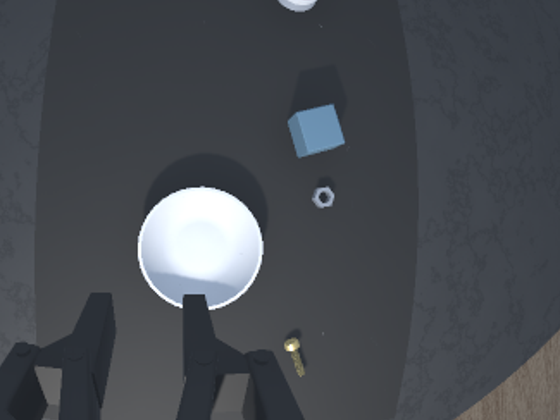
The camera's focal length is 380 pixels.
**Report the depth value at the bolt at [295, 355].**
38.6 cm

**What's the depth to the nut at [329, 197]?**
39.5 cm

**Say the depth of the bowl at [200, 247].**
37.2 cm

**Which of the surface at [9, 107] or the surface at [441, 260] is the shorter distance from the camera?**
The surface at [9, 107]

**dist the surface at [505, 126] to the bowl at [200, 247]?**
42.7 cm

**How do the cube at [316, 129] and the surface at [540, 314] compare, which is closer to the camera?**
The cube at [316, 129]

